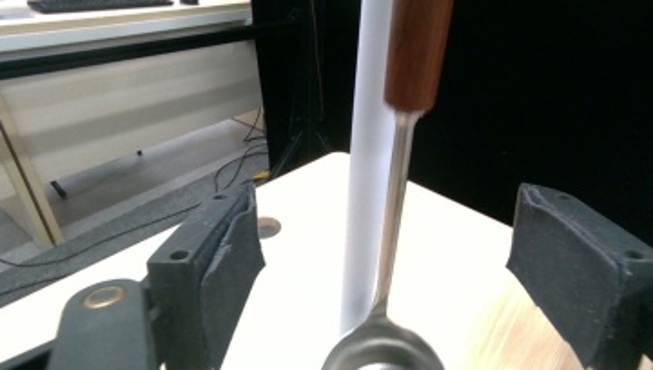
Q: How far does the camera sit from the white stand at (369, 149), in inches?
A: Measured from the camera, the white stand at (369, 149) is 6.5 in away.
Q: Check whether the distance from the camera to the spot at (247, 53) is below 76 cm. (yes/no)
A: No.
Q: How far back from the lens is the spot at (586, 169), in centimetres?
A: Relative to the camera, the spot at (586, 169) sits at a depth of 101.6 cm.
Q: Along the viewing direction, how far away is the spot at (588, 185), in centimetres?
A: In this image, the depth of the spot at (588, 185) is roughly 102.9 cm.
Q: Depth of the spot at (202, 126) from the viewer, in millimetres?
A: The spot at (202, 126) has a depth from the camera of 1784 mm.
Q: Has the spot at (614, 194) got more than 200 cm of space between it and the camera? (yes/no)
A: No.
